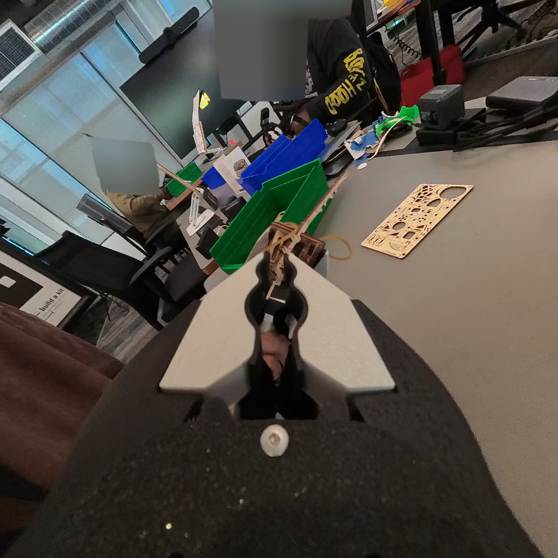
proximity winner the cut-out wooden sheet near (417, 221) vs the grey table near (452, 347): the grey table
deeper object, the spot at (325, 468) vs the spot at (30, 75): the spot at (30, 75)
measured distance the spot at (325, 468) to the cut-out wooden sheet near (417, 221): 16.9 inches
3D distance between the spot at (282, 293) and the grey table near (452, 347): 7.5 inches
